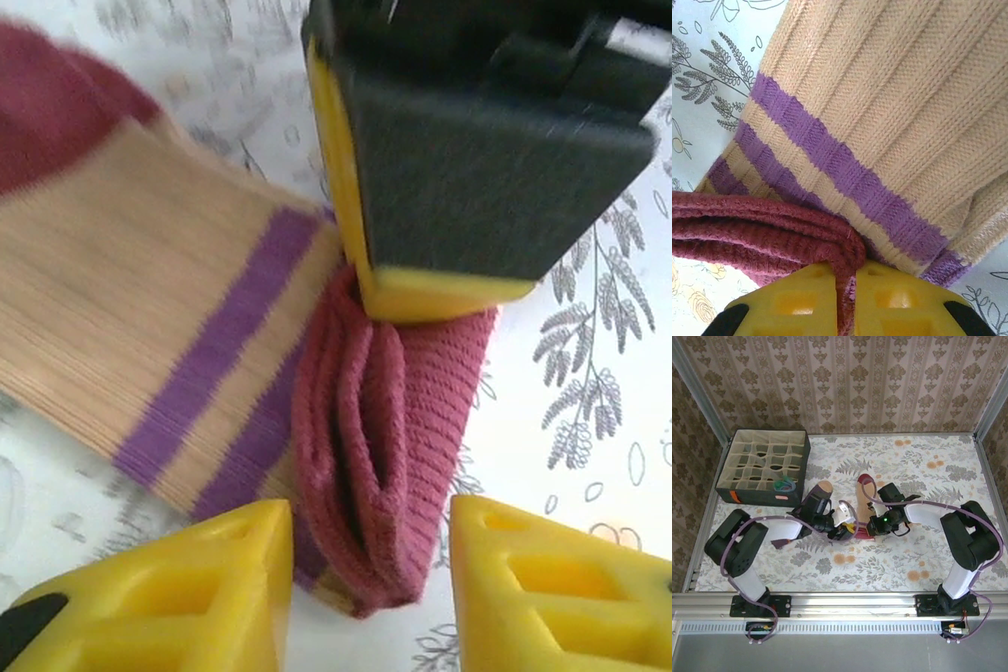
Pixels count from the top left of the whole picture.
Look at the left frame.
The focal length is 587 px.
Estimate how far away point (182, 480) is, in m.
0.13
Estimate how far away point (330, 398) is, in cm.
12.1
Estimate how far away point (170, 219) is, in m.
0.15
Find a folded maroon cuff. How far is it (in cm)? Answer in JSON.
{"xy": [389, 448], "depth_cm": 10.7}
